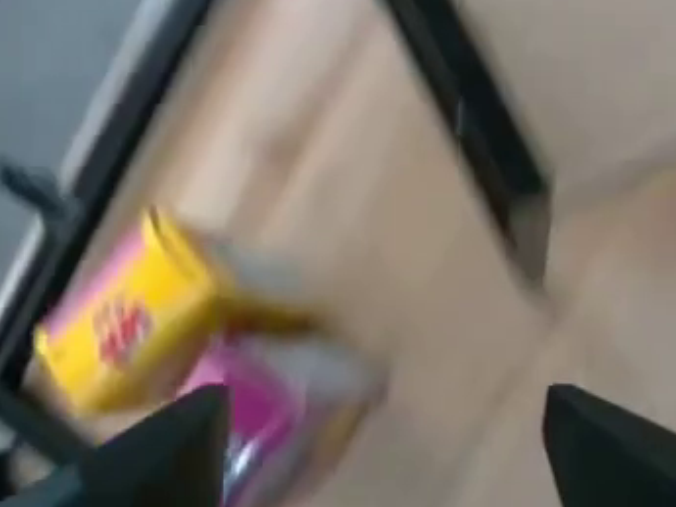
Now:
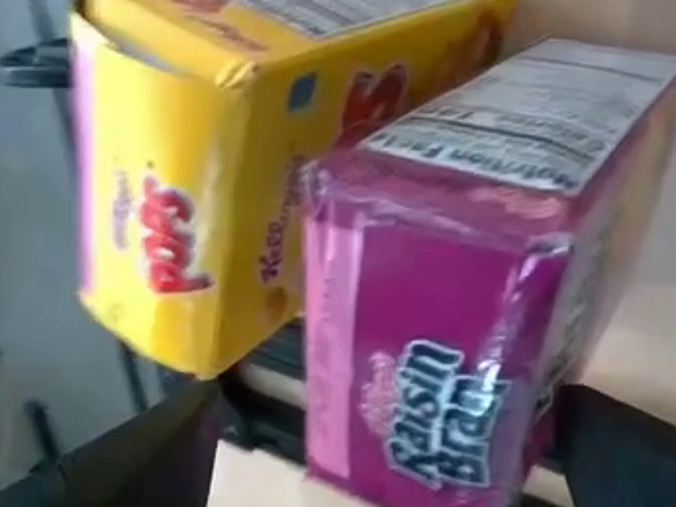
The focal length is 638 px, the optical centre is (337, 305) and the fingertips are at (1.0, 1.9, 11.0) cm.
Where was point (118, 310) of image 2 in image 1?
[60, 356]
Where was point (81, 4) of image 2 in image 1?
[154, 219]
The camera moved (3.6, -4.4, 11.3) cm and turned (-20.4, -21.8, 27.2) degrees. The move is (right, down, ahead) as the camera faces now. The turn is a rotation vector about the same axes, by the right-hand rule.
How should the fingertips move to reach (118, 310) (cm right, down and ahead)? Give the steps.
Match in image 1: (60, 356)
Lens distortion: small
With the camera's turn undone = (60, 356) rotated by (20.4, 21.8, -27.2) degrees = (308, 195)
Disparity in x = 308 − 118 = 190 px
Pixels from centre = 308 − 337 = -29 px
Depth = (focal length × move right − pixels from centre × move ahead) ÷ disparity = (638 × 3.6 − (-29) × 11.3) ÷ 190 = (2296.8 − (-327.7)) ÷ 190 = 2624.5 ÷ 190 = 13.8 cm
Right of the camera = (x − centre x) × depth ÷ focal length = (118 − 337) × 13.8 ÷ 638 = -4.7 cm
Down from the camera = (y − centre y) × depth ÷ focal length = (310 − 305) × 13.8 ÷ 638 = 0.1 cm
Offset = (right, down, depth) − fingertips = (-4.7, 0.1, 13.8) − (1.0, 1.9, 11.0) = (-5.7, -1.8, 2.8) cm
Would closing now pinch that exact spot? no
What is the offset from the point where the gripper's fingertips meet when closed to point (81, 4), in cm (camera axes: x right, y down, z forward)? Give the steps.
Match in image 1: (154, 219)
Lens distortion: small
With the camera's turn undone = (154, 219) rotated by (20.4, 21.8, -27.2) degrees = (314, 27)
Disparity in x = 314 − 81 = 233 px
Pixels from centre = 314 − 337 = -23 px
Depth = (focal length × move right − pixels from centre × move ahead) ÷ disparity = (638 × 3.6 − (-23) × 11.3) ÷ 233 = (2296.8 − (-259.9)) ÷ 233 = 2556.7 ÷ 233 = 11.0 cm
Right of the camera = (x − centre x) × depth ÷ focal length = (81 − 337) × 11.0 ÷ 638 = -4.4 cm
Down from the camera = (y − centre y) × depth ÷ focal length = (4 − 305) × 11.0 ÷ 638 = -5.2 cm
Offset = (right, down, depth) − fingertips = (-4.4, -5.2, 11.0) − (1.0, 1.9, 11.0) = (-5.4, -7.1, 0.0) cm
Would closing now pinch that exact spot? no
